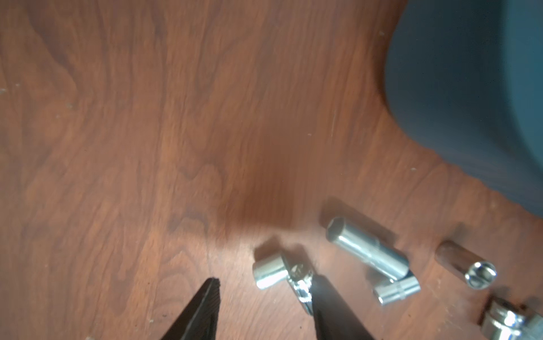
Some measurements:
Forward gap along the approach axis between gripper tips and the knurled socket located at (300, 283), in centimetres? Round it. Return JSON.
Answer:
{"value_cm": 1}
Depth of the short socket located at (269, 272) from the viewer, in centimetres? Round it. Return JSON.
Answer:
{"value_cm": 11}
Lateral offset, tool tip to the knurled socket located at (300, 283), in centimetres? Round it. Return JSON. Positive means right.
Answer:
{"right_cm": 2}
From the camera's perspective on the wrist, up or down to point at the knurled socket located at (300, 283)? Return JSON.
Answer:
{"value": "down"}
